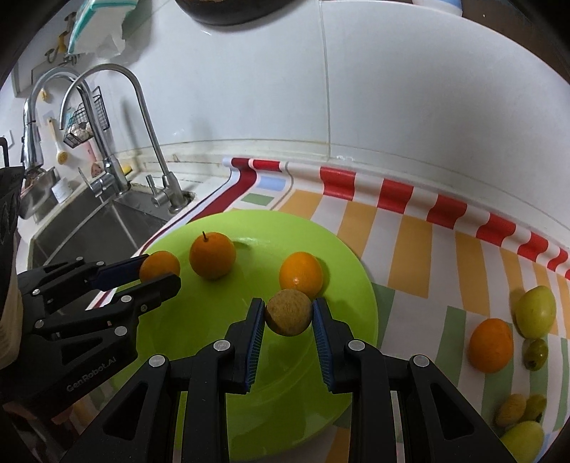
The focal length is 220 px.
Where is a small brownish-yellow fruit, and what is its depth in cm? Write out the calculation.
Pixel: (288, 311)
Edge pixels: (288, 289), (288, 336)
Apparent size = 336 − 289 = 47 px
Physical size ≈ 2.5 cm
Distance = focal length × physical size ÷ apparent size = 220 × 2.5 ÷ 47 = 11.7 cm
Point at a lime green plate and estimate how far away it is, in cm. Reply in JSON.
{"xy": [288, 405], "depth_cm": 10.1}
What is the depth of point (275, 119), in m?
0.25
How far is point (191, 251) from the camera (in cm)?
17.0
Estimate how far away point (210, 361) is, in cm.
6.5
